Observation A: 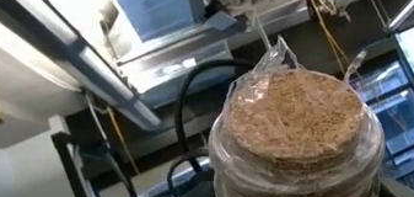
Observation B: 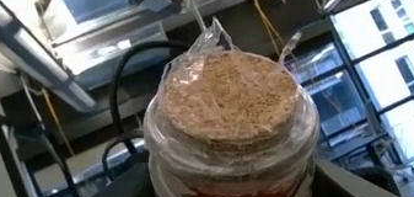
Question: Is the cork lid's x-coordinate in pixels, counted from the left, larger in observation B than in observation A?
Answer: No

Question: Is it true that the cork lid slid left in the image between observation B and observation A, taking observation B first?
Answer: No

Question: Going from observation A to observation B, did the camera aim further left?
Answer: No

